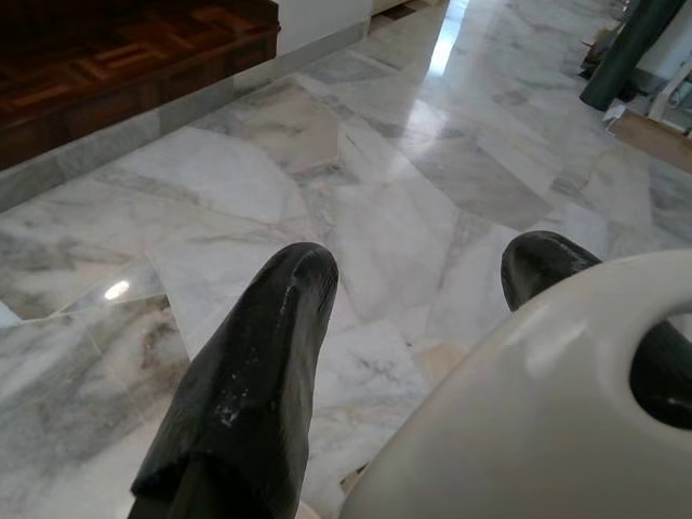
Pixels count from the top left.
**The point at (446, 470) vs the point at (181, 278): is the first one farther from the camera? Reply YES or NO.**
NO

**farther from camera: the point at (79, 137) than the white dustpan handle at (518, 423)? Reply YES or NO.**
YES

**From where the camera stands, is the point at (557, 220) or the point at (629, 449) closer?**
the point at (629, 449)

